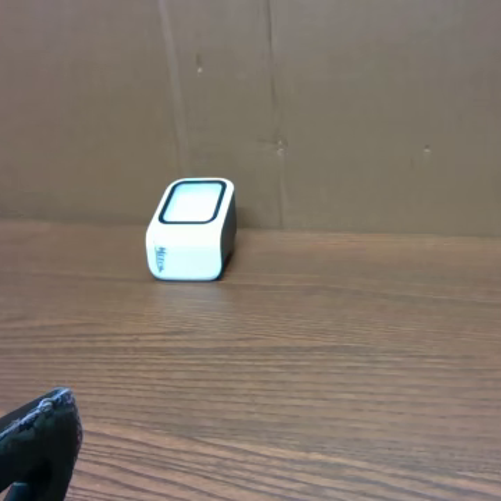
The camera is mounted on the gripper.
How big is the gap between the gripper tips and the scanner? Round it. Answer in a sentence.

The fingertips are 17 inches from the scanner.

